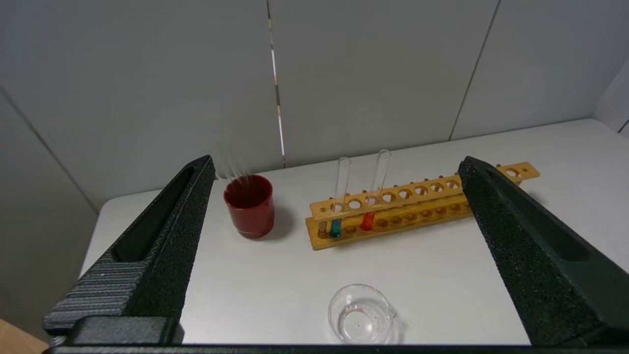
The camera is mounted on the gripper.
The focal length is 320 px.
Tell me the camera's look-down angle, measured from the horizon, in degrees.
46°
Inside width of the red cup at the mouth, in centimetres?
7.2 cm
